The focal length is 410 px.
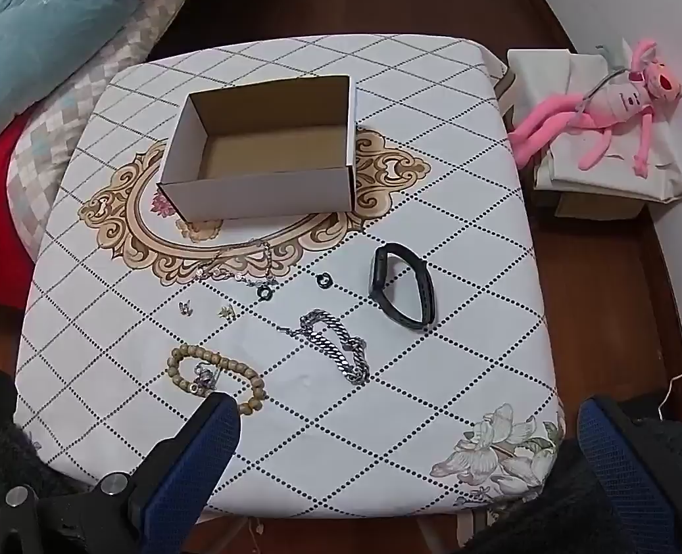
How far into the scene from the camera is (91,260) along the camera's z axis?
0.391m

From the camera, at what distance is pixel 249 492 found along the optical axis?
296 millimetres

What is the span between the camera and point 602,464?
0.263 ft

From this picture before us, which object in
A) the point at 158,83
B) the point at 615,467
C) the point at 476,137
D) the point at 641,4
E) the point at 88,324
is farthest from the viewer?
the point at 641,4

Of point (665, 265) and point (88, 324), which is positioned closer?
point (88, 324)

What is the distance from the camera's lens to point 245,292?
36.2 cm

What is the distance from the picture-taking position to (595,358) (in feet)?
2.349

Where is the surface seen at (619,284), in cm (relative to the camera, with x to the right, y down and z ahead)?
(62.9, 1.7, 76.7)

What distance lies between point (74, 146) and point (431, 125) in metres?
0.507

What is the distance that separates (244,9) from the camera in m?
1.269

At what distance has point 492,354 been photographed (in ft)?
1.057

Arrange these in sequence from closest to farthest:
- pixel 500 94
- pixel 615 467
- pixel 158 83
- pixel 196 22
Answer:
pixel 615 467 → pixel 158 83 → pixel 500 94 → pixel 196 22

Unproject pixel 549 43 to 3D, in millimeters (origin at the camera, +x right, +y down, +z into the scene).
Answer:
(699, -842, 1118)

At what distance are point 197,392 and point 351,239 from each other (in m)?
0.196

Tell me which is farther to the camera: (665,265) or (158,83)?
(665,265)

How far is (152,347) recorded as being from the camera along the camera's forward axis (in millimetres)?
349

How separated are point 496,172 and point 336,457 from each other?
1.035ft

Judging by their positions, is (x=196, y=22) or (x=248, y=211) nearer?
(x=248, y=211)

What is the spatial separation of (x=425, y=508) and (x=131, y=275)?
0.350 metres

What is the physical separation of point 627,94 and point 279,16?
115.8 centimetres

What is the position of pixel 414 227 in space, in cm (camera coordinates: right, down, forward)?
(6.8, -4.7, 37.3)

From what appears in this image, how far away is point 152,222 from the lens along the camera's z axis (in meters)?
0.400

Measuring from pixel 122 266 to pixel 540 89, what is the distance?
0.858 meters
